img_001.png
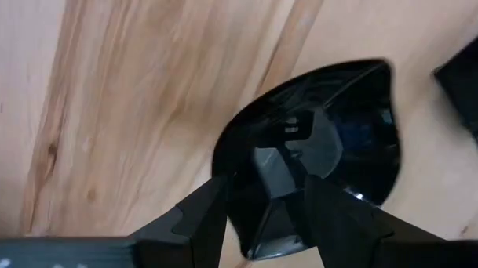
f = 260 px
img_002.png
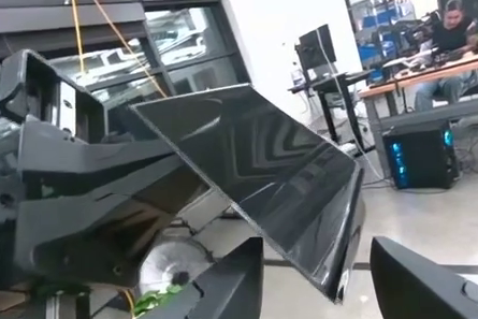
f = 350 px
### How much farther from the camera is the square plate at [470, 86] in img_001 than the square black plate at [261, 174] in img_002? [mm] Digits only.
31

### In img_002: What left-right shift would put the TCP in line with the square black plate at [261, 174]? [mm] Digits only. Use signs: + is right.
-19

